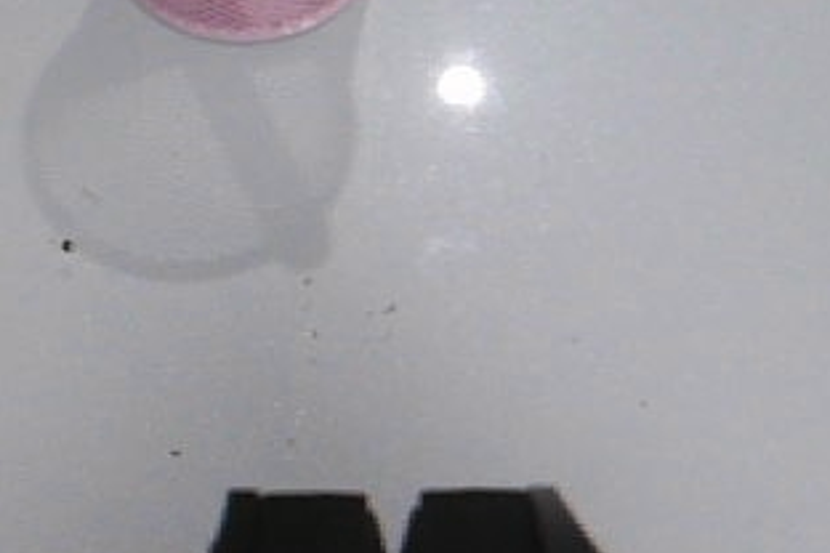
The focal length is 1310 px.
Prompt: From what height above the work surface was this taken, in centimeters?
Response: Approximately 31.7cm

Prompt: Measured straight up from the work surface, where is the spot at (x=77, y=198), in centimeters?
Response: Approximately 0.0cm

